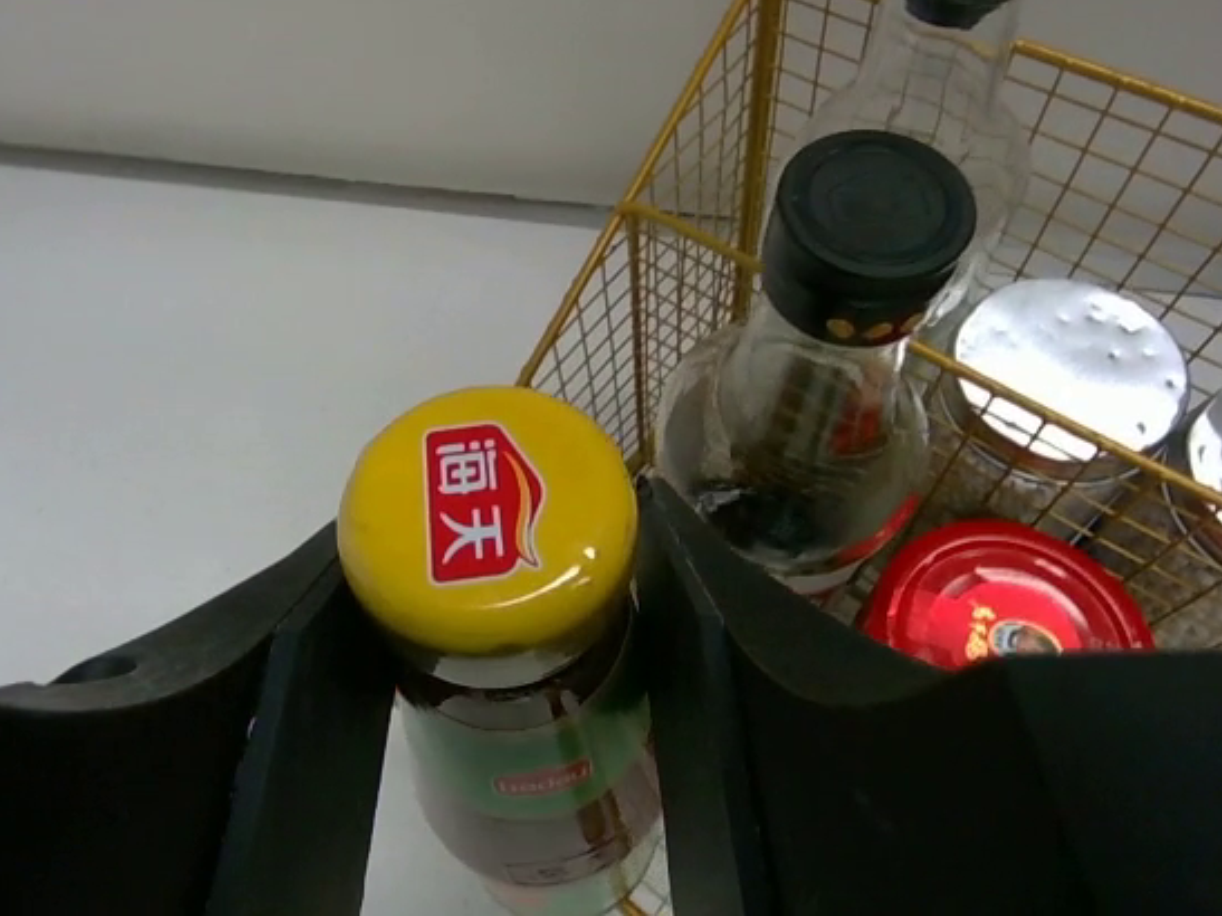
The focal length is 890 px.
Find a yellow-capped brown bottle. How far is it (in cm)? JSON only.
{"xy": [485, 512], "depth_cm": 9.8}
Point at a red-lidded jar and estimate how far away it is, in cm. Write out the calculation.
Location: (1004, 593)
Edge pixels: (865, 605), (1114, 578)
Span in pixels = sqrt((1114 - 865)**2 + (605 - 578)**2) = 250 px
Real span ~ 6.1 cm
Depth = focal length * real span / span in pixels = 890 * 6.1 / 250 = 21.7 cm
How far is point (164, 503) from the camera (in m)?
0.46
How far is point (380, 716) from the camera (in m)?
0.12
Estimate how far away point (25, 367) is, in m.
0.52
